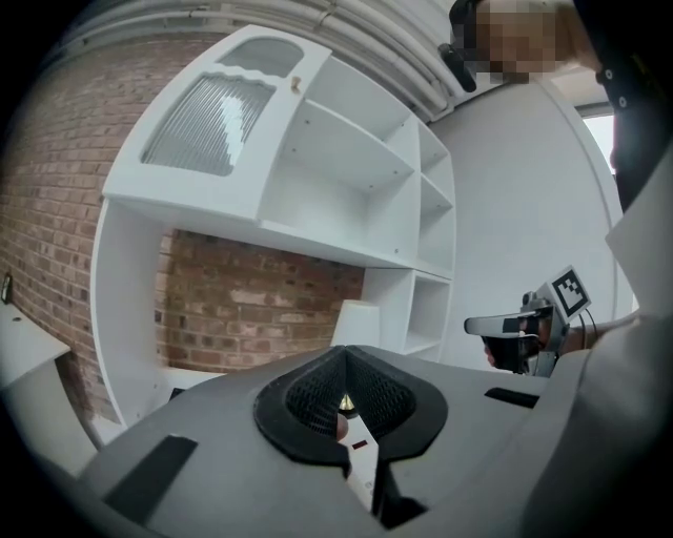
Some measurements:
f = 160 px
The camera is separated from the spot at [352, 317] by 43.7 cm.
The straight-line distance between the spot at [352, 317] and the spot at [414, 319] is 42.4 cm.
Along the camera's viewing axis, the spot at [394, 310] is 47.7 cm out.
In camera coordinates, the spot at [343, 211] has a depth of 60.0 cm.
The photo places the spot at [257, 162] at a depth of 21.4 cm.
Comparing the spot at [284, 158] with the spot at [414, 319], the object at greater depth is the spot at [414, 319].
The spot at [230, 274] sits 47.2 cm from the camera.
